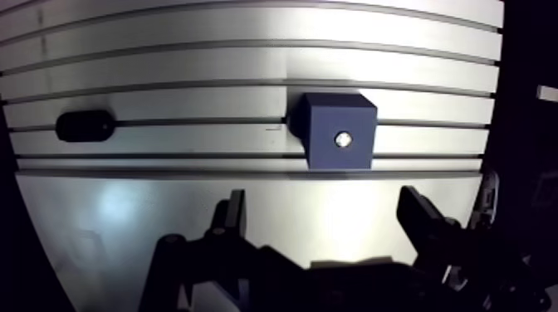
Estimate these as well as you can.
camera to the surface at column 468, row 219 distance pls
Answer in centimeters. 45.3
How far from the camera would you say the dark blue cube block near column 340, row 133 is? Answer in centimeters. 33.1
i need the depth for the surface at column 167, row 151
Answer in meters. 0.418
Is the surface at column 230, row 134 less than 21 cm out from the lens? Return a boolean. false
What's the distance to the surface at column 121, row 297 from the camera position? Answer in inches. 21.1
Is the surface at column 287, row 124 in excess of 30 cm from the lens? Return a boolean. true
